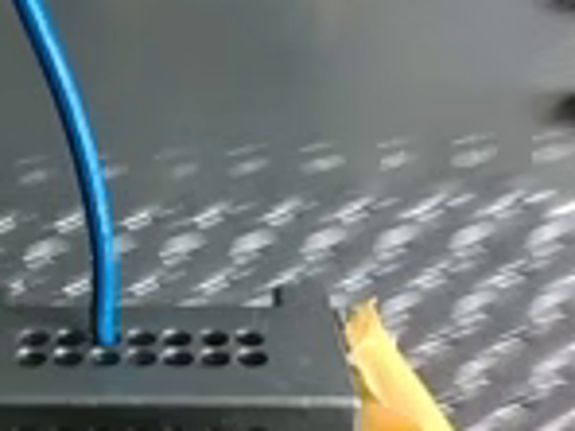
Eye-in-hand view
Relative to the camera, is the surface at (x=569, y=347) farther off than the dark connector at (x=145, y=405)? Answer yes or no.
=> yes
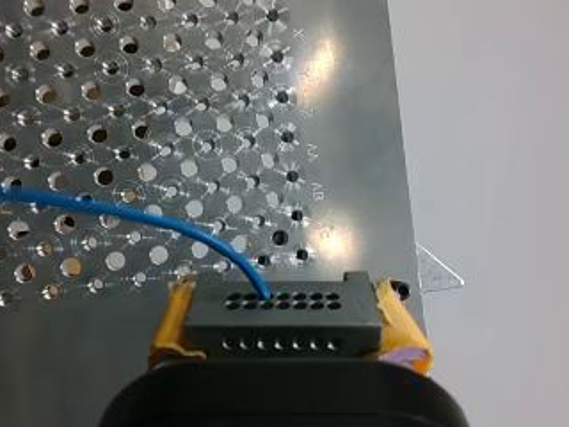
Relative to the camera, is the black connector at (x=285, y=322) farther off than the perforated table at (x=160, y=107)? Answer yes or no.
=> no
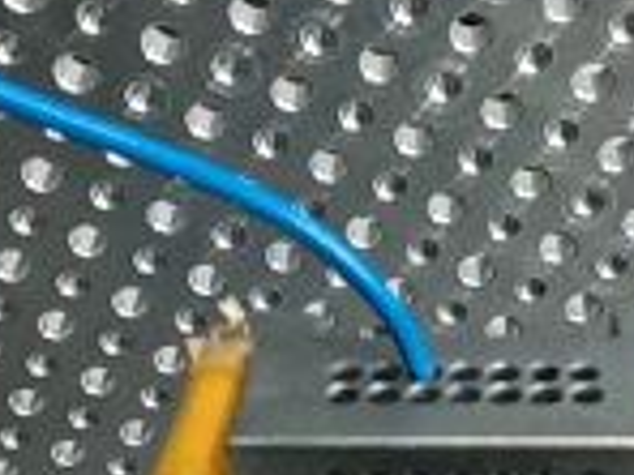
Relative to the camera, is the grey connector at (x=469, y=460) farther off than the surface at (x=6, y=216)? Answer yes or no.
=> no
